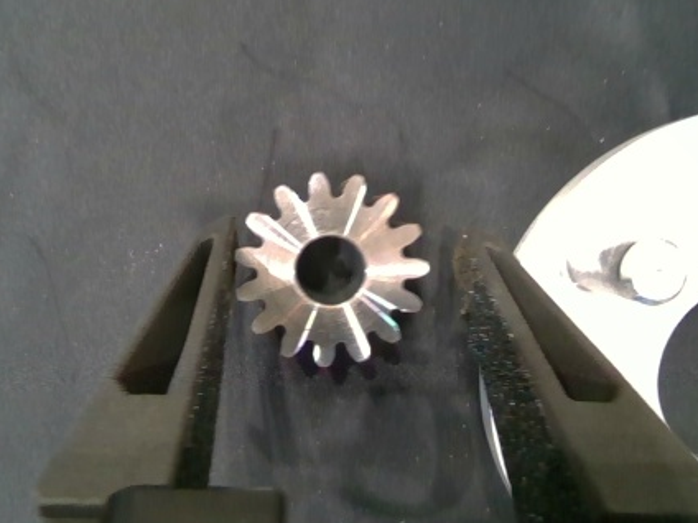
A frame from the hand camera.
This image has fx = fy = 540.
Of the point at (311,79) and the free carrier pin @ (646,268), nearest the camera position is the free carrier pin @ (646,268).
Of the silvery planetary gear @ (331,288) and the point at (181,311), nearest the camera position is the point at (181,311).
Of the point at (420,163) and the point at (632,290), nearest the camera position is the point at (632,290).
